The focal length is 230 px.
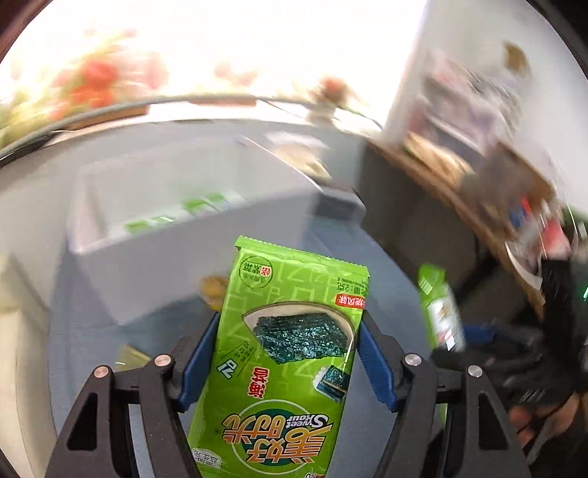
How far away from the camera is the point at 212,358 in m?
0.086

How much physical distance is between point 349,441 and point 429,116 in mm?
1008

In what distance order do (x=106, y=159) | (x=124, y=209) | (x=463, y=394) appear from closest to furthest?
(x=463, y=394) < (x=124, y=209) < (x=106, y=159)

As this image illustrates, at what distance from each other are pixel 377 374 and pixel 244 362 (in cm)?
5.5

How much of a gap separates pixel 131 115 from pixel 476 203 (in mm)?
937

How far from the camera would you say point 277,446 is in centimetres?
7.1

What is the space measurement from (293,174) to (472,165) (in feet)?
2.420

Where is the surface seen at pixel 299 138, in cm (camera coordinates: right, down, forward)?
(1.1, -19.8, 42.5)

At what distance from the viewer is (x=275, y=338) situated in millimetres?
93

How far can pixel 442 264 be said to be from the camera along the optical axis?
1135 mm

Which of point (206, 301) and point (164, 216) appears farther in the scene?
point (164, 216)

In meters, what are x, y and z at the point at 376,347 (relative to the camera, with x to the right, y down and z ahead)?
(0.034, 0.044, 0.082)

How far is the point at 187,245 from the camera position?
0.214 metres

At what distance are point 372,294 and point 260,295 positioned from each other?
10.87 inches

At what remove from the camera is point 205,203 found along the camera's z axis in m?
0.405

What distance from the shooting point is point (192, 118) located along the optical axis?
45.0cm

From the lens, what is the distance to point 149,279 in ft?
0.662

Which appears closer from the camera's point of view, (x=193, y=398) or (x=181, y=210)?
(x=193, y=398)

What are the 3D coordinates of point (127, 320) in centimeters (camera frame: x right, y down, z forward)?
(-19.5, 9.2, 20.6)

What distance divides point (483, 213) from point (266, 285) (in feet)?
2.195

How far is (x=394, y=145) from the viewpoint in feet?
2.653

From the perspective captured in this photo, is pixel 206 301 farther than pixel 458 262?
No

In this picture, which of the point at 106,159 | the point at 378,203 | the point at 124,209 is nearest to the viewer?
the point at 124,209
